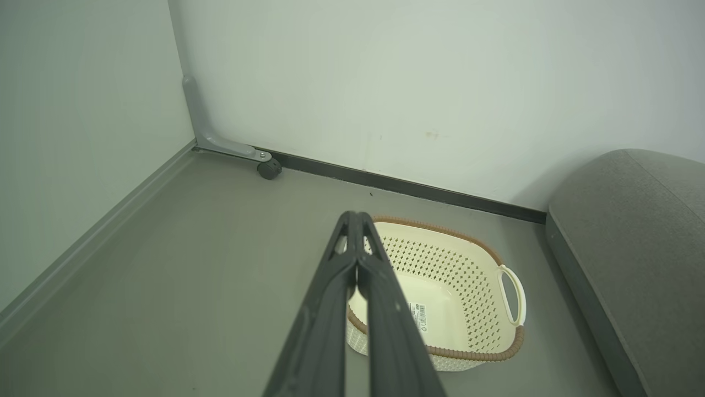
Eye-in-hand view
<question>Can the camera see the basket right now? (yes/no)</question>
<answer>yes</answer>
<question>I want to know how far pixel (487, 149) is from the camera. [centimeters]</question>
<answer>approx. 68.8 cm</answer>
<question>What distance is pixel (139, 259) from the camera at? [centimeters]</question>
<answer>approx. 53.3 cm</answer>
